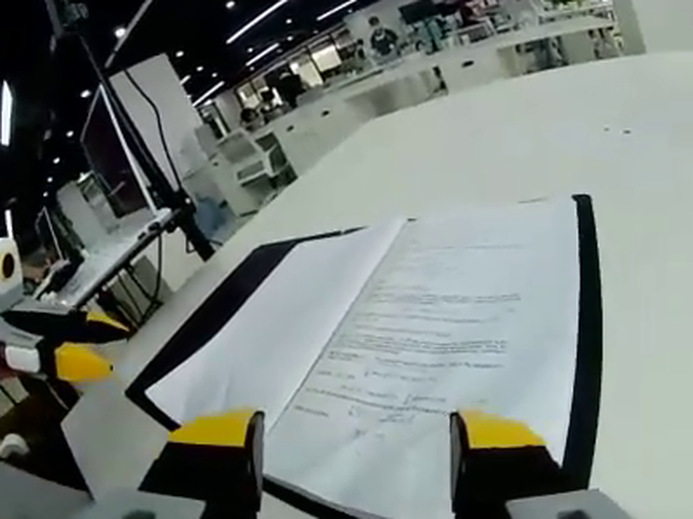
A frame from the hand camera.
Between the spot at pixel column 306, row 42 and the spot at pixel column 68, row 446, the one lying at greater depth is the spot at pixel column 306, row 42.
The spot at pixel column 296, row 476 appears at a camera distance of 0.192 m.
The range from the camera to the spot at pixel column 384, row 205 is 0.497 m.
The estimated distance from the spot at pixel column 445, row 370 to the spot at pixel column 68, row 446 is 0.491 m.
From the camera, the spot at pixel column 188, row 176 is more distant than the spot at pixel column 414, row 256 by 3.539 m.
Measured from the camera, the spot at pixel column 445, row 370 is 0.213 m away.
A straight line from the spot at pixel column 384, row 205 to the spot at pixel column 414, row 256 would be 0.175 m long.
